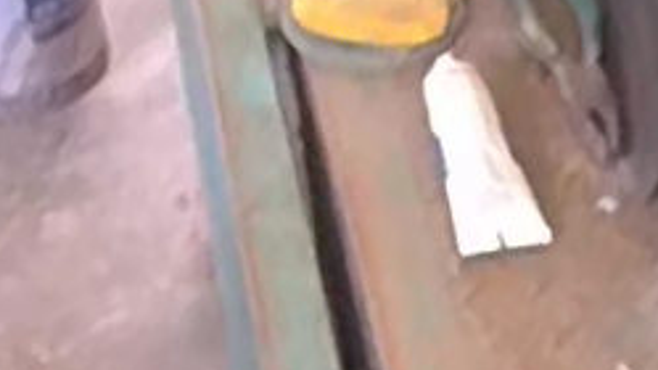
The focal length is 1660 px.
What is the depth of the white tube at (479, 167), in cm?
99.3
